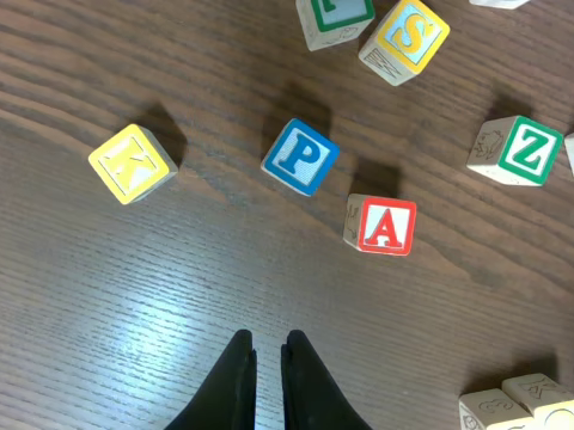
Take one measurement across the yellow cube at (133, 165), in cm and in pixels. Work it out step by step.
Real span ≈ 3.2 cm
Opposite edges: (113, 138), (152, 191)
Span in pixels = √((152 − 113)² + (191 − 138)²) = 66 px
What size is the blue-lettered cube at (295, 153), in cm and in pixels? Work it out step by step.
Real span ≈ 3.1 cm
Opposite edges: (275, 141), (326, 173)
Span in pixels = √((326 − 275)² + (173 − 141)²) = 60 px
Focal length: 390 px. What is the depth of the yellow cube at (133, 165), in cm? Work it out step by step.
Depth = focal length × real span ÷ span in pixels = 390 × 3.2 ÷ 66 = 18.9 cm
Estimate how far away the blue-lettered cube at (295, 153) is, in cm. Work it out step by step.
Depth = focal length × real span ÷ span in pixels = 390 × 3.1 ÷ 60 = 20.1 cm
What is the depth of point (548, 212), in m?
0.243
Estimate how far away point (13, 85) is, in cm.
21.3
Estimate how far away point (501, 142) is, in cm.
20.9
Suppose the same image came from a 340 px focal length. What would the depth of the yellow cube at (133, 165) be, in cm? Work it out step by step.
Depth = focal length × real span ÷ span in pixels = 340 × 3.2 ÷ 66 = 16.5 cm
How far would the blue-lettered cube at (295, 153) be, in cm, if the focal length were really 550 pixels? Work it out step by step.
Depth = focal length × real span ÷ span in pixels = 550 × 3.1 ÷ 60 = 28.4 cm
